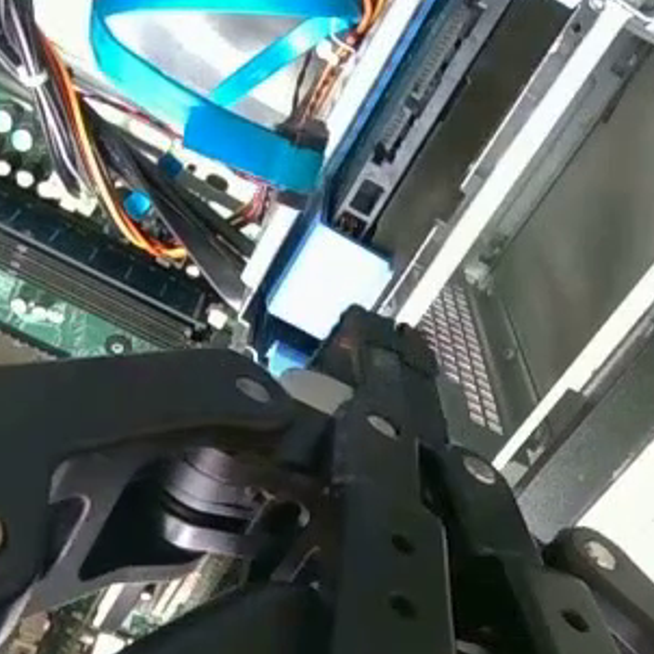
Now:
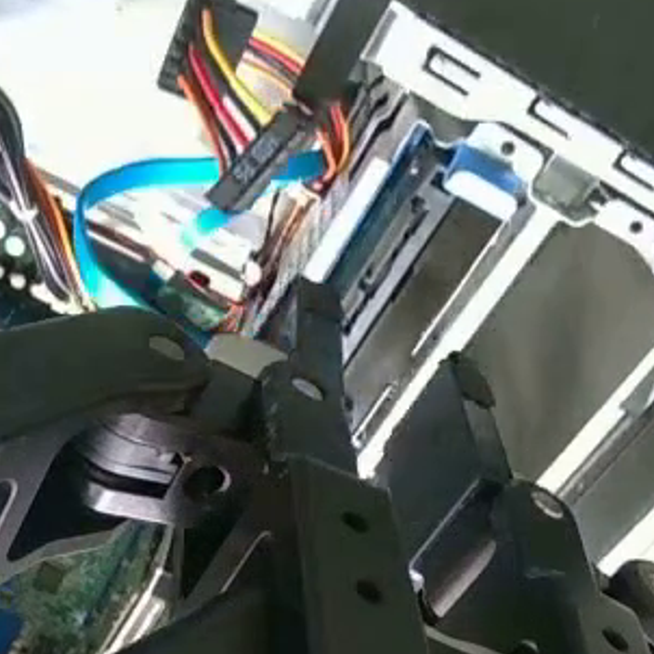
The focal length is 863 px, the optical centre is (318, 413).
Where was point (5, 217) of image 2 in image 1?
[12, 109]
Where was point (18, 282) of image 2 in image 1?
[25, 180]
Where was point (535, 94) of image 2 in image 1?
out of view
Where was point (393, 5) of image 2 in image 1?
out of view
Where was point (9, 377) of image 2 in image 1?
on the gripper
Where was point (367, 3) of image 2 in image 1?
out of view
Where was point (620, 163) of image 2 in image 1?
out of view
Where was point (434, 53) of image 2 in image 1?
out of view
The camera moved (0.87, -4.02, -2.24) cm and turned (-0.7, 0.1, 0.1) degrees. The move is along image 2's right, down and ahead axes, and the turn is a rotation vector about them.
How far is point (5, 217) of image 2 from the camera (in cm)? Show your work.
In image 1: (12, 109)
Lens distortion: small
Corrected for the turn = (12, 109) rotated by (0.7, -0.1, -0.1) degrees = (8, 97)
Parallax in y = 97 − 217 = -120 px
Pixels from centre = 97 − 413 = -316 px
Depth = (focal length × move down − pixels from centre × move ahead) ÷ parallax = (863 × (-4.02) − (-316) × (-2.24)) ÷ (-120) = (-3469.26 − 707.84) ÷ (-120) = -4177.1 ÷ (-120) = 34.8 cm
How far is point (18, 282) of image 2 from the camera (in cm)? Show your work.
In image 1: (25, 180)
Lens distortion: small
Corrected for the turn = (25, 180) rotated by (0.7, -0.1, -0.1) degrees = (22, 169)
Parallax in y = 169 − 282 = -113 px
Pixels from centre = 169 − 413 = -244 px
Depth = (focal length × move down − pixels from centre × move ahead) ÷ parallax = (863 × (-4.02) − (-244) × (-2.24)) ÷ (-113) = (-3469.26 − 546.56) ÷ (-113) = -4015.82 ÷ (-113) = 35.5 cm
